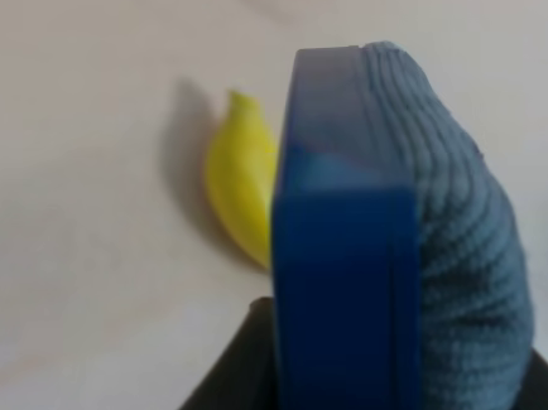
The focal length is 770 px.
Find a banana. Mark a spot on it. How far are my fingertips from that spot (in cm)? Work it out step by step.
Where the fingertips would meet: at (373, 353), depth ~ 12.0 cm
Banana: at (240, 186), depth ~ 29.3 cm
Ahead = object depth - fingertip depth = 29.3 - 12.0 = 17.3 cm
Right of the fingertips ~ -4.5 cm
Down from the fingertips ~ -2.3 cm
Distance = sqrt(ahead**2 + right**2 + down**2) = sqrt(17.3**2 + (-4.5)**2 + (-2.3)**2) = 18.0 cm
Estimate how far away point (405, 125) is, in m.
0.096
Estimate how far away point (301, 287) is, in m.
0.074
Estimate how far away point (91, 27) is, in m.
0.277
